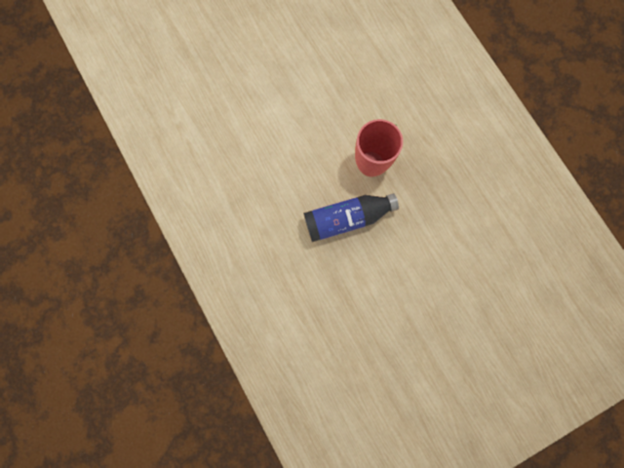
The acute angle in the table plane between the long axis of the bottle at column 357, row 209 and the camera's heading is 78 deg.
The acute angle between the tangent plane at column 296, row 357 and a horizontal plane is 0 deg.
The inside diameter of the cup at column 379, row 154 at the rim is 6.6 centimeters.
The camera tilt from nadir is 9 deg.
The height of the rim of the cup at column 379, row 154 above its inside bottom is 11.0 centimeters.
